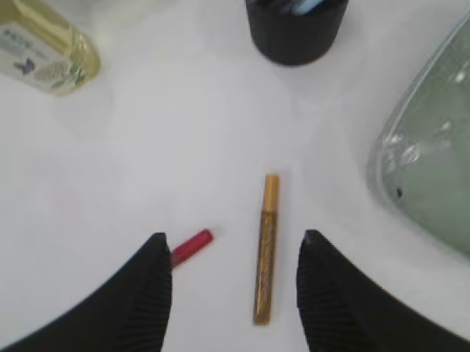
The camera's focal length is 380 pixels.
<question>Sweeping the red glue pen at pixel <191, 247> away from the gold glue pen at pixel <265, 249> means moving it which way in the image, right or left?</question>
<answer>left</answer>
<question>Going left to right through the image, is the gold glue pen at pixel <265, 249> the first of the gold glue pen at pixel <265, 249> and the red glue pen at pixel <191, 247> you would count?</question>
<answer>no</answer>
